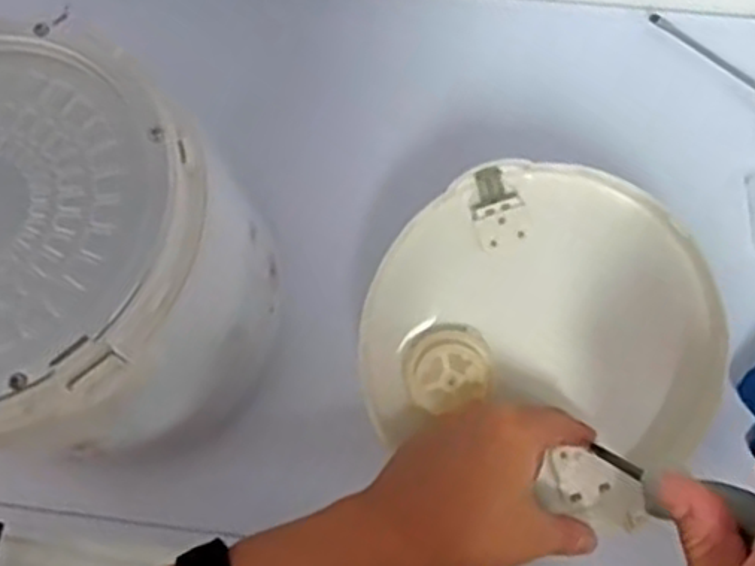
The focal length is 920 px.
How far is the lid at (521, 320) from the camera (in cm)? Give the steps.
Edges: (556, 163), (558, 513)
True size: about 20.1 cm
Apparent size = sqrt((558 - 556)^2 + (513 - 163)^2) = 350 px
Depth = focal length * true size / apparent size = 920 * 20.1 / 350 = 52.8 cm
